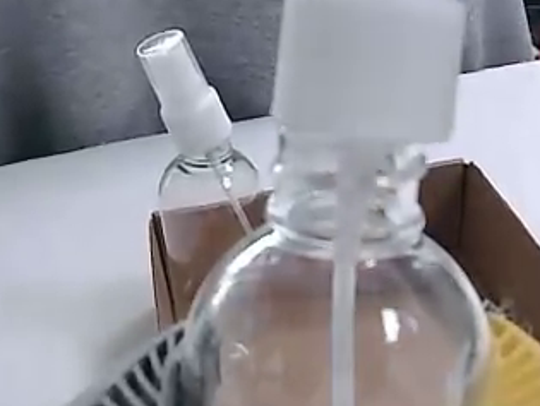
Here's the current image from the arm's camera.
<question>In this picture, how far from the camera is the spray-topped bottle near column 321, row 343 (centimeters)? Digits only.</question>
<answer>10.2</answer>
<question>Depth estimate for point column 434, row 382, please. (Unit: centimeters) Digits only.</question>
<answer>10.4</answer>
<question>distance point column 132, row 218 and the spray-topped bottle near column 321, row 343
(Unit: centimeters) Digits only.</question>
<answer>36.8</answer>
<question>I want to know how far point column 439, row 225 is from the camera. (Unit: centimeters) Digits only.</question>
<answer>39.9</answer>
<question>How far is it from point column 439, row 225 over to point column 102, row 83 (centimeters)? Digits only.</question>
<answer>25.9</answer>
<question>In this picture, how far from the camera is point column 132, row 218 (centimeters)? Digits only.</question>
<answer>45.9</answer>
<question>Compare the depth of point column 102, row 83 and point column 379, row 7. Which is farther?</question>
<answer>point column 102, row 83</answer>
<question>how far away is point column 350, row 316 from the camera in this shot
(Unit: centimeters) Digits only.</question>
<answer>10.1</answer>
